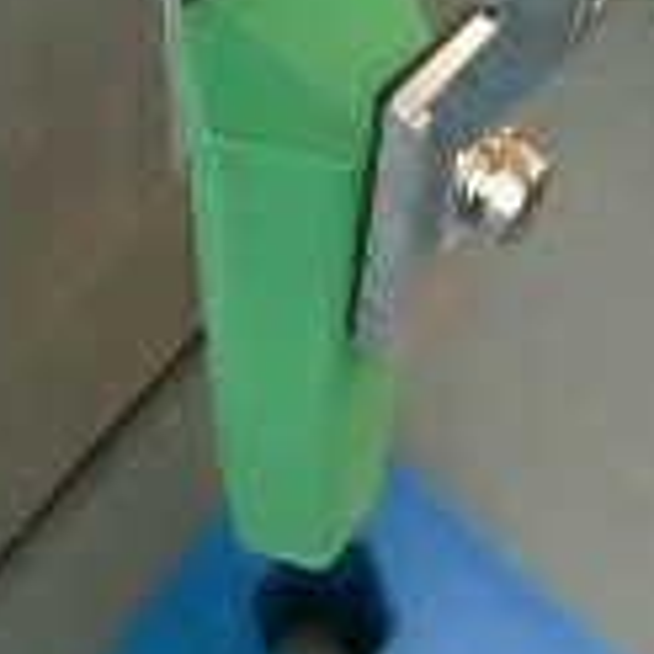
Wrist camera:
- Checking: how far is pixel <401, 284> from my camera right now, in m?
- 0.128 metres
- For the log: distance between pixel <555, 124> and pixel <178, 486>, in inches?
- 9.1 inches
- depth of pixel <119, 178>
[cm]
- 32.7 centimetres
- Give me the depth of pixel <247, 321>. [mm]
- 146 millimetres
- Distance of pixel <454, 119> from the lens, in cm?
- 11.5 centimetres
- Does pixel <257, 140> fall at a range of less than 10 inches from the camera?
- Yes
